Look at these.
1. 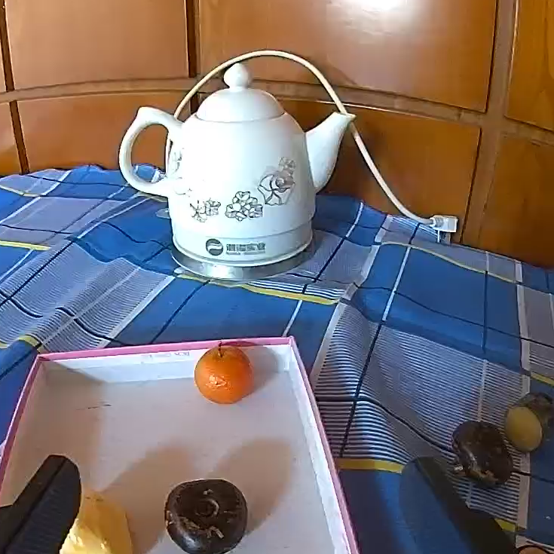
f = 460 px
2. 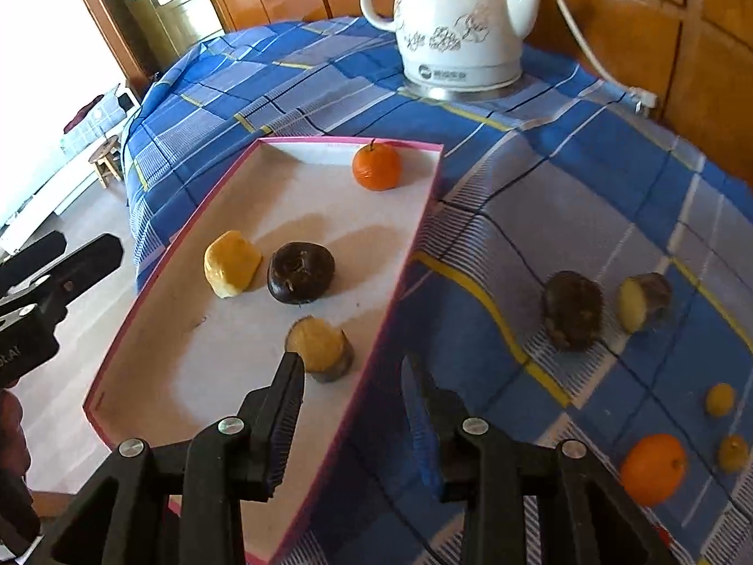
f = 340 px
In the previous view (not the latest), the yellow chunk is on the left.
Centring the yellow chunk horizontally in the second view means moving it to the right.
